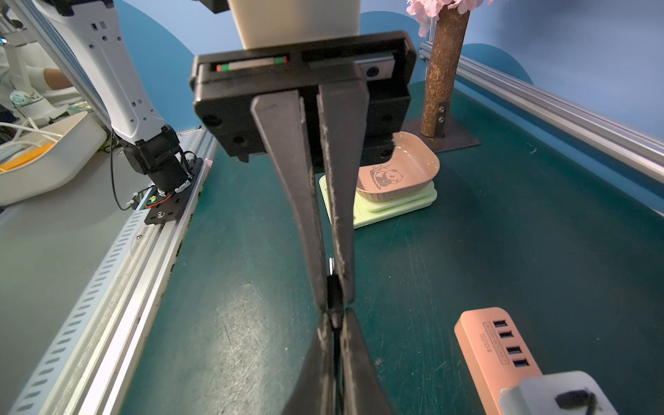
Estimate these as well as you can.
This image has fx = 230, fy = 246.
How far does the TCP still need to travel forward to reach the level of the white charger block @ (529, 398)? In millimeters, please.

~24 mm

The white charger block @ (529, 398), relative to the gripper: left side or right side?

right

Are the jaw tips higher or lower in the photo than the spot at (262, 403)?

higher

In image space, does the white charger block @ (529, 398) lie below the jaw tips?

yes

